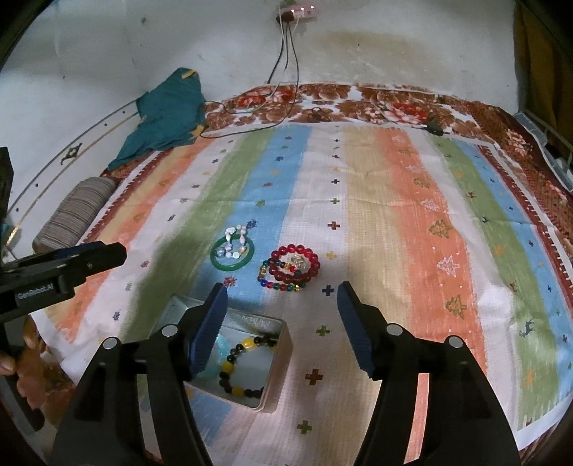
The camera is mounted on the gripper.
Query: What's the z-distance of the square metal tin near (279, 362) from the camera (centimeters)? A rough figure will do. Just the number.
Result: 18
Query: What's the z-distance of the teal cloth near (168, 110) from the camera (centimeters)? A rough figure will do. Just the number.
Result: 79
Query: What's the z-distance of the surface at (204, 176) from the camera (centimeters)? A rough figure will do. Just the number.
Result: 53
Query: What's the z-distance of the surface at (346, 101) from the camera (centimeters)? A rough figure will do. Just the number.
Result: 73
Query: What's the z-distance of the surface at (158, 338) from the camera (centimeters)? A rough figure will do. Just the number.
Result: 7
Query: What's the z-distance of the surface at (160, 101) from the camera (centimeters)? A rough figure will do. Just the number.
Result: 85
